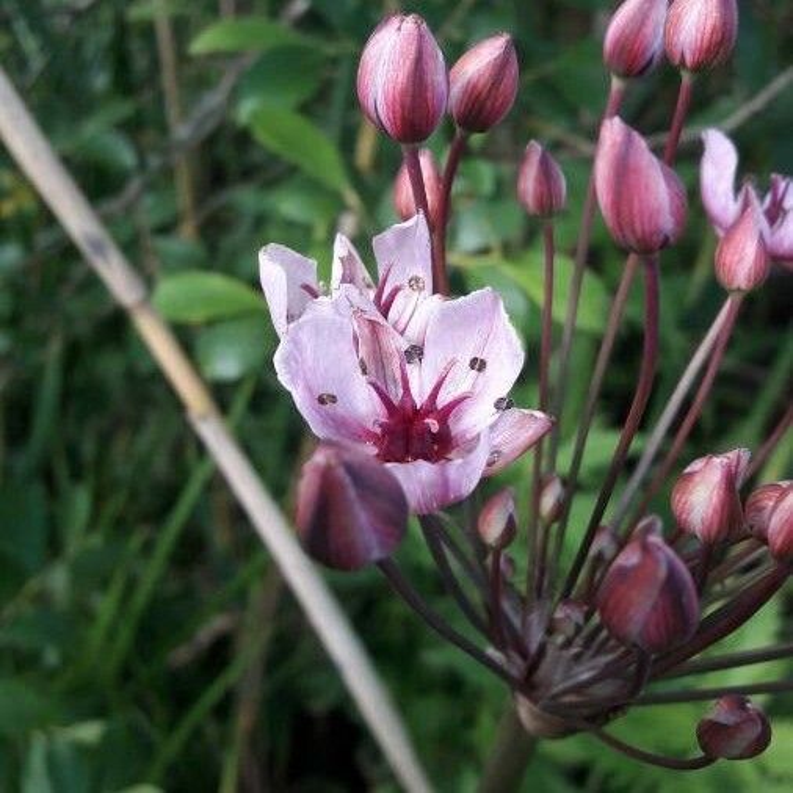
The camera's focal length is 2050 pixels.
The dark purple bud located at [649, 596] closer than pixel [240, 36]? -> Yes
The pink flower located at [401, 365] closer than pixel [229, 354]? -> Yes
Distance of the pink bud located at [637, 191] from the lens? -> Around 17.3 cm
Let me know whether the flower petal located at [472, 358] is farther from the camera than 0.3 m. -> No
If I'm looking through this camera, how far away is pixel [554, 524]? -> Around 19.7 cm
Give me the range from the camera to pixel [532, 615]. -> Around 19.0 cm
